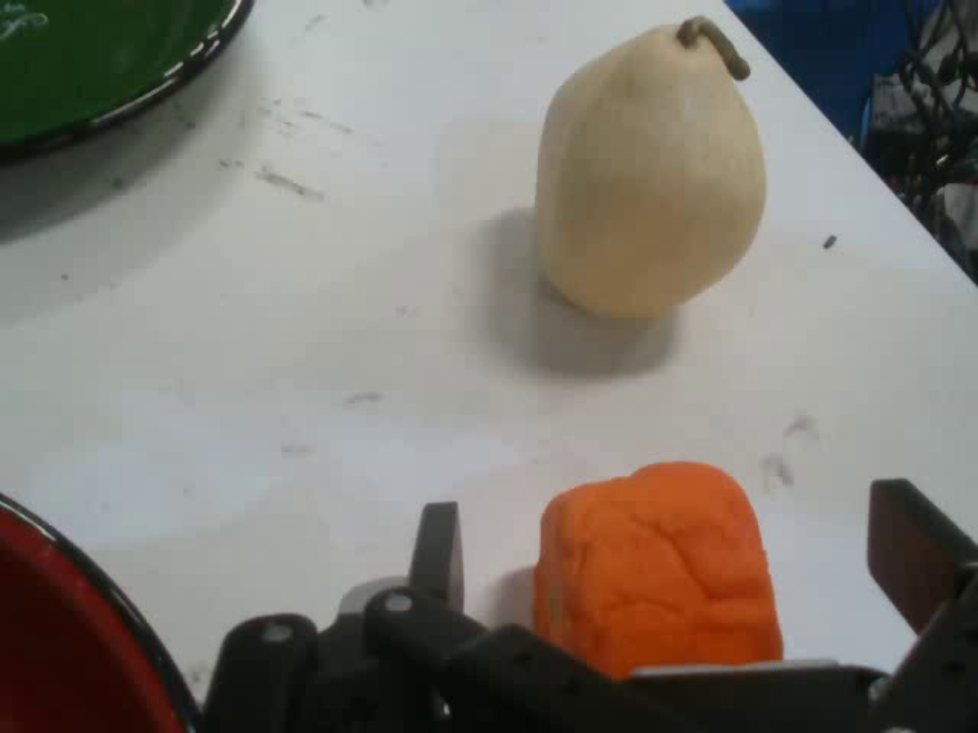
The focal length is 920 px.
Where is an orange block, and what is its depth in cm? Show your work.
Pixel: (656, 570)
Edge pixels: (534, 582), (766, 556)
Apparent span = sqrt((766 - 534)^2 + (582 - 556)^2) = 233 px
True span ≈ 5.5 cm
Depth = focal length * true span / apparent span = 920 * 5.5 / 233 = 21.7 cm
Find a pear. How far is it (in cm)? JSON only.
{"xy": [650, 171], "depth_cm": 24.4}
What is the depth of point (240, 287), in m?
0.277
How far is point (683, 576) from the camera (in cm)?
20.0
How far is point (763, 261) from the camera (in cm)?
33.3
